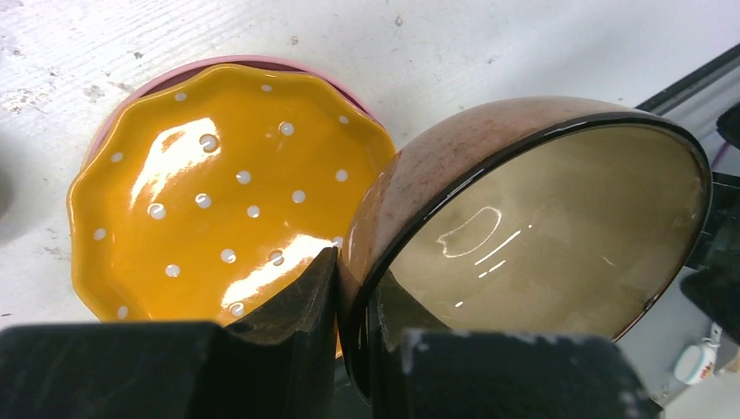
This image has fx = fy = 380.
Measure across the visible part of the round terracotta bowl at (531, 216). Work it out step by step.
Actual size ≈ 12.1 cm
Opposite edges: (342, 252), (709, 197)
Apparent size = √((709 - 342)² + (252 - 197)²) = 371 px
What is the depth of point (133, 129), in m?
0.191
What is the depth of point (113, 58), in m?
0.216
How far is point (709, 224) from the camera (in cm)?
29.9
